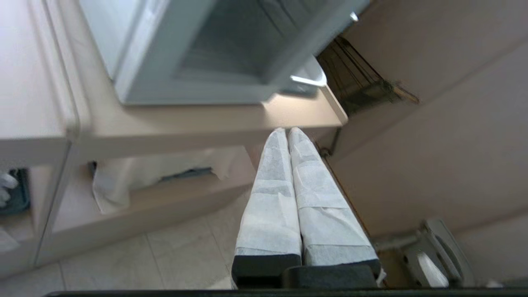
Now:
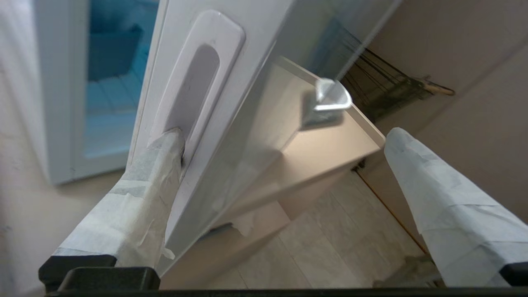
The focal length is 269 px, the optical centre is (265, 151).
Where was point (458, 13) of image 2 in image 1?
[434, 32]
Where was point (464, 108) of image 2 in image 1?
[423, 115]
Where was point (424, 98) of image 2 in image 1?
[394, 102]
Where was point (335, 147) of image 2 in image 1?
[307, 115]
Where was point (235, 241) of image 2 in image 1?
[211, 185]
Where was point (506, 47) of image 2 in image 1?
[464, 70]
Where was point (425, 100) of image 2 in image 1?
[394, 104]
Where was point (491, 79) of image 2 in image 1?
[448, 94]
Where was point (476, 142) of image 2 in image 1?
[426, 146]
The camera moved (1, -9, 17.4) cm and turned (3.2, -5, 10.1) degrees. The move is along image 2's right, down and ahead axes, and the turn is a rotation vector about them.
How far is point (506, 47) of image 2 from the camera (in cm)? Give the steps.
In image 1: (464, 70)
Lens distortion: small
Corrected for the turn = (464, 70) rotated by (-3.2, 5, -10.1) degrees = (481, 44)
Disparity in x = 481 − 506 = -25 px
Pixels from centre = 481 − 265 = 216 px
Depth = (focal length × move right − pixels from centre × move ahead) / disparity = (269 × 1 − 216 × 17.4) / (-25) = (269 − 3758.4) / (-25) = -3489.4 / (-25) = 139.6 cm
